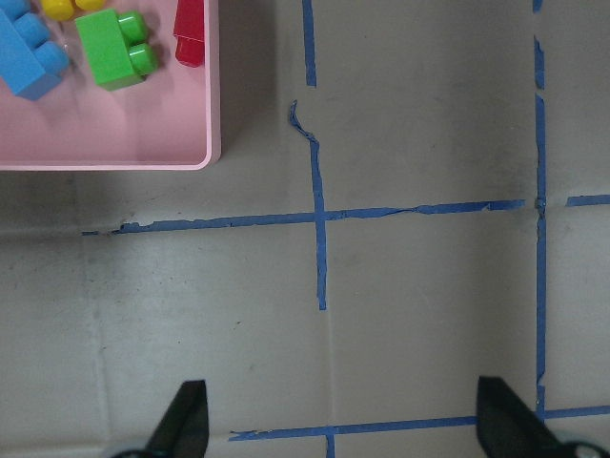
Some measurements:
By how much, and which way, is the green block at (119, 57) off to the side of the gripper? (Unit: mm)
Probably 189 mm to the left.
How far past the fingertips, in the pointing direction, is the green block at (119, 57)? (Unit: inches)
Estimated 10.9 in.
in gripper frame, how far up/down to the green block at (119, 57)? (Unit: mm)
The gripper should go 189 mm up.
